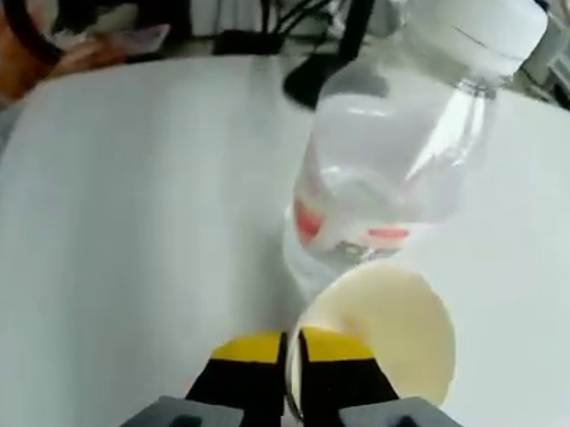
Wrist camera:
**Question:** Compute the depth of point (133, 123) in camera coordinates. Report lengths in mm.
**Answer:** 221

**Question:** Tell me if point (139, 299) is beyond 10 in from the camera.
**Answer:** nope

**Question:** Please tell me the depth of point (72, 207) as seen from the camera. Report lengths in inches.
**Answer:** 7.1

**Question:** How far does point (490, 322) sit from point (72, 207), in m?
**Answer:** 0.331

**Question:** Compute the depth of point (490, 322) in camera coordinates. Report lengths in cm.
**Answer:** 17.5

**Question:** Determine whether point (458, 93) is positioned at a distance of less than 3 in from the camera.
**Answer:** yep

